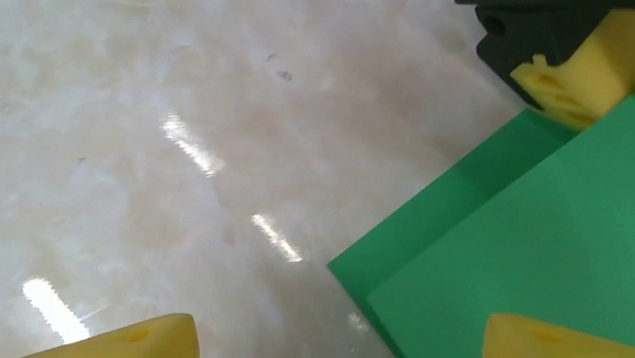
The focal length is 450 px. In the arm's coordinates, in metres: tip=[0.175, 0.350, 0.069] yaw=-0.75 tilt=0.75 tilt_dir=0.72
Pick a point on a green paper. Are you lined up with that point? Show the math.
Green paper: at (608, 190)
Going straight down, the gripper lands at: (325, 322)
Gap right in the picture ≈ 0.078 m
Gap up in the picture ≈ 0.037 m
Picture right, in the arm's axes = (cos(yaw), sin(yaw)) = (cos(-0.75), sin(-0.75)) = (0.732, -0.682)
Picture up, in the arm's axes = (-sin(yaw), cos(yaw)) = (0.682, 0.732)
Move = gap right × picture right + gap up × picture up = 0.078 × (0.732, -0.682) + 0.037 × (0.682, 0.732) = (0.082, -0.026) m
New position = tip + move = (0.175, 0.350) + (0.082, -0.026) = (0.257, 0.324) m
Distance to move = √(0.082² + (-0.026)²) = 0.086 m
Lined up (within 0.02 m)? 0.086 ≥ 0.02, so no
